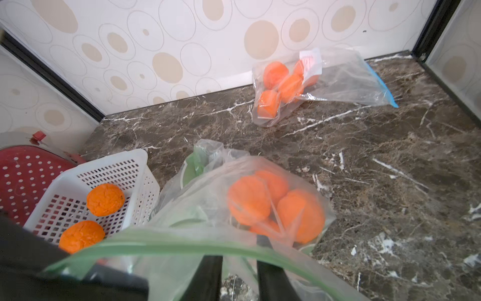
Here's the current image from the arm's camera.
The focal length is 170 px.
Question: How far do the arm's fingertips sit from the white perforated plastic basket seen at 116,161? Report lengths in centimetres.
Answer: That's about 40.5 cm.

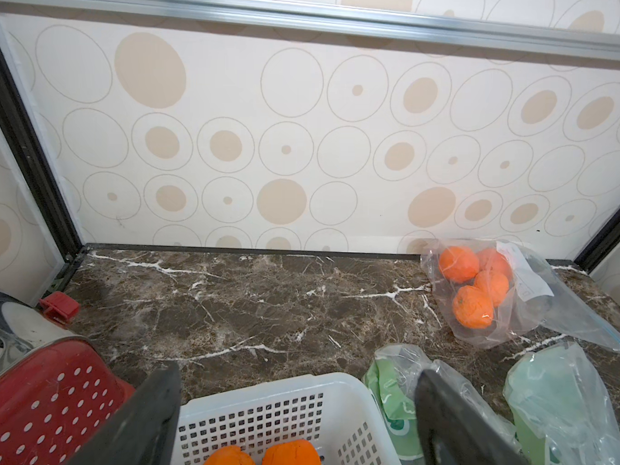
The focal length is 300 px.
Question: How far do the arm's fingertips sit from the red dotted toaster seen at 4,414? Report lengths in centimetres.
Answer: That's about 28.3 cm.

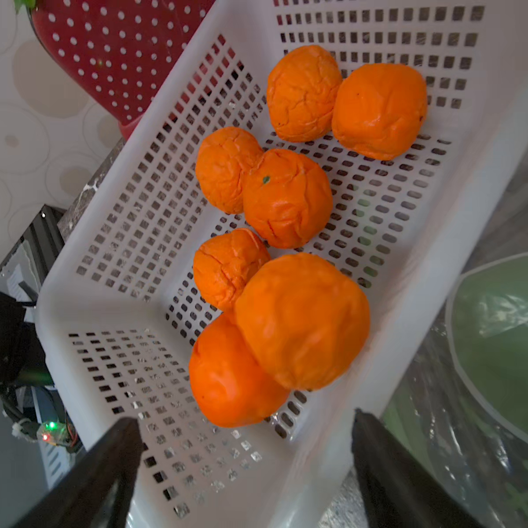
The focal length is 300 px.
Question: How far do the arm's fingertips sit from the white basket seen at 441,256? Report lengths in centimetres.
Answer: That's about 9.8 cm.

